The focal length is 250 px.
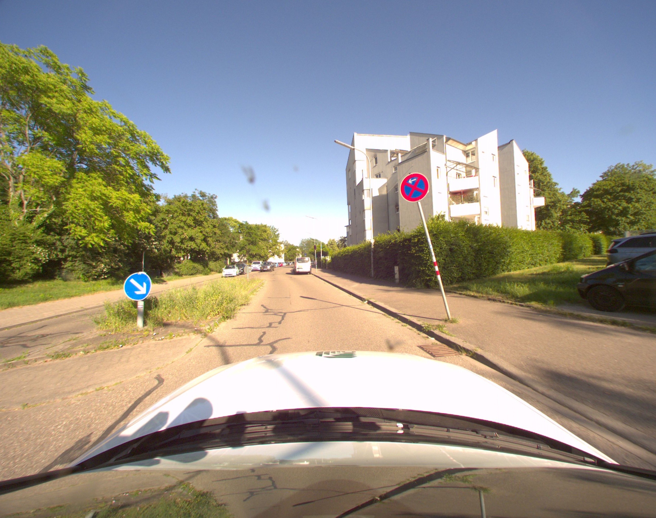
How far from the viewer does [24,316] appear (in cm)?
857

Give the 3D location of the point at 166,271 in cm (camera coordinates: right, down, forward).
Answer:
(-2003, 163, 2954)

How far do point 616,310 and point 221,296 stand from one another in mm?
8819

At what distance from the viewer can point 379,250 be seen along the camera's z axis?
14.9 metres

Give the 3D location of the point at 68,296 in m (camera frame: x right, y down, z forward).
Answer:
(-13.76, 1.99, 12.77)

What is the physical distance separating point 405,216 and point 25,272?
29384 millimetres

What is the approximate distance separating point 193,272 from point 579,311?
32883 millimetres

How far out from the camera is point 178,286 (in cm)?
808

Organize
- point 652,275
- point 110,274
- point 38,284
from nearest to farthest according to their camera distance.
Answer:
point 652,275 → point 38,284 → point 110,274

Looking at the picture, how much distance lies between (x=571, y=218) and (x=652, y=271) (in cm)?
5864

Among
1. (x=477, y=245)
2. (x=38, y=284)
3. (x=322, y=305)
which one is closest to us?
(x=322, y=305)

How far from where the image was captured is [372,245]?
16.0 meters

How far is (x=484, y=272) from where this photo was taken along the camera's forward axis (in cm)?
1120

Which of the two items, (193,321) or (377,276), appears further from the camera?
(377,276)

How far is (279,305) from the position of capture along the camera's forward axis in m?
8.52

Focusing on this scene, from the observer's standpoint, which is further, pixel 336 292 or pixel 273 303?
pixel 336 292

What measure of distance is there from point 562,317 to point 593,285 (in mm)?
1318

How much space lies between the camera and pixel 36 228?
14.3m

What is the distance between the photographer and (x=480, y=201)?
1090 inches

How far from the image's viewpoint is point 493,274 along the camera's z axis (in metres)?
12.3

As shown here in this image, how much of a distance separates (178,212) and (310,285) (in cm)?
2261

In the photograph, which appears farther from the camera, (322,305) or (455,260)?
(455,260)

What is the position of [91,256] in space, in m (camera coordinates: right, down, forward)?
(-16.32, -0.05, 16.60)
